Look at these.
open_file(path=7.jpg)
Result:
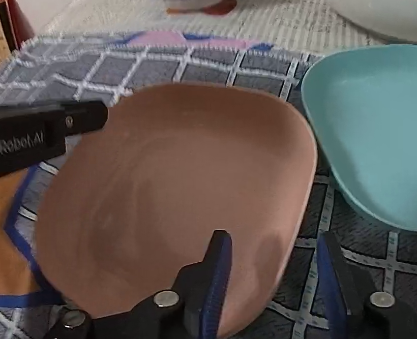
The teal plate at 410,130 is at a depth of 7 inches.
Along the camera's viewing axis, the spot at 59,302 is 6 inches out.
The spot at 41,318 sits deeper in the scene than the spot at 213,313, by 3 inches.
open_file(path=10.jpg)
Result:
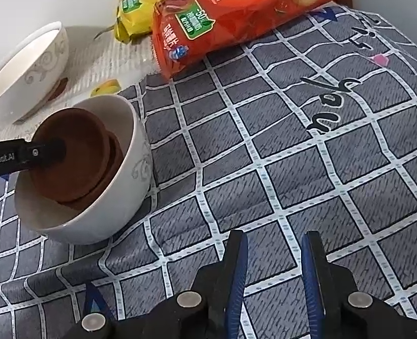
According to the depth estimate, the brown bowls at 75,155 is 9 inches from the camera.
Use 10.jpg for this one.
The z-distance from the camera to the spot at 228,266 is 4 inches.
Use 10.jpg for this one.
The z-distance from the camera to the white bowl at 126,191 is 8 inches.
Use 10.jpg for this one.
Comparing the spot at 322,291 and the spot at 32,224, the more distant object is the spot at 32,224.
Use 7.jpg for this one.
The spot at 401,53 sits 8 inches from the camera.
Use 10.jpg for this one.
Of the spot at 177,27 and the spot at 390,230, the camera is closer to the spot at 390,230.
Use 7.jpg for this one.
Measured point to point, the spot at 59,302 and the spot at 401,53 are 11 inches apart.
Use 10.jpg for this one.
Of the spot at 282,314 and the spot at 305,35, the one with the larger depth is the spot at 305,35.
